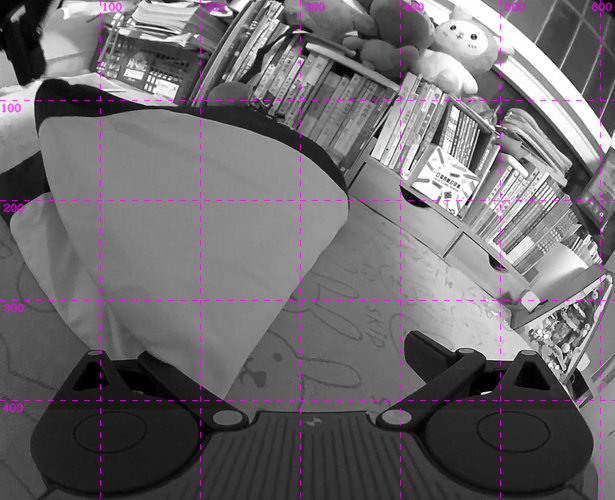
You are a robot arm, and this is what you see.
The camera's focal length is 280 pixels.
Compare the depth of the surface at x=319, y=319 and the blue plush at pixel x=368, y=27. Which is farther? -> blue plush at pixel x=368, y=27
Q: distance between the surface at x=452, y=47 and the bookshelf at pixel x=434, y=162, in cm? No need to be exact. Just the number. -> 29
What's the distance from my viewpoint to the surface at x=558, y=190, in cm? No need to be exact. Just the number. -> 46
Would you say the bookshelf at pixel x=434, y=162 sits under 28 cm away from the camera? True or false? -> false
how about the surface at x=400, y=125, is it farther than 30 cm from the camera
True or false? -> true
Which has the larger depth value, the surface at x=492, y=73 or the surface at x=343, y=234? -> surface at x=492, y=73
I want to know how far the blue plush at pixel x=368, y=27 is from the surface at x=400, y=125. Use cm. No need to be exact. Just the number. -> 21
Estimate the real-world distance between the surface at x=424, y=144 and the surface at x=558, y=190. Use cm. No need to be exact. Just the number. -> 34
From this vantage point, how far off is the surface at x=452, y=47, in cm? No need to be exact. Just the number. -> 43
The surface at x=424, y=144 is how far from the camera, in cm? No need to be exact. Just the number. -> 52
